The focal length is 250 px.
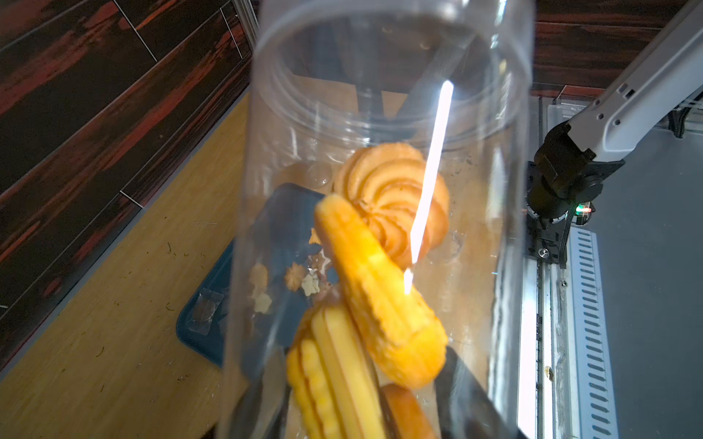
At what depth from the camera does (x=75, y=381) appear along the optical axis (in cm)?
36.6

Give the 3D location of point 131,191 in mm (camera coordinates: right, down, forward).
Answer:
(-464, -57, 497)

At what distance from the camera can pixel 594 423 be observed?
0.30 metres

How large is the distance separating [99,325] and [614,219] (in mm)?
879

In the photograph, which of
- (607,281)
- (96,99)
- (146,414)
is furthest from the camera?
(96,99)

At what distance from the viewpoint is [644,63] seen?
252 millimetres

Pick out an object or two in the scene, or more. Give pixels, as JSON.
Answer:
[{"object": "clear jar", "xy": [380, 113]}]

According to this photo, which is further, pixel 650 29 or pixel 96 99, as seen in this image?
pixel 650 29

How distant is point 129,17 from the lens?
0.43 metres

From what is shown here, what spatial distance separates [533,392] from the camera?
1.052 feet

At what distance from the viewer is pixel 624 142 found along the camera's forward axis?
0.938ft

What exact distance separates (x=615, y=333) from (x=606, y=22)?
1.734 feet

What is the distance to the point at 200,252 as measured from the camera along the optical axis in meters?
0.46

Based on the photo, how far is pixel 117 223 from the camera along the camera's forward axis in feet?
1.59

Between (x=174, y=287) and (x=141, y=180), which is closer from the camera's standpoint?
(x=174, y=287)

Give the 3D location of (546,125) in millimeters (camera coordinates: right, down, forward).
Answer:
(416, -202, 549)

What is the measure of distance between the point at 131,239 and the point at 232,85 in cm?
44.1

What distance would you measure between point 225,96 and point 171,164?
228 millimetres
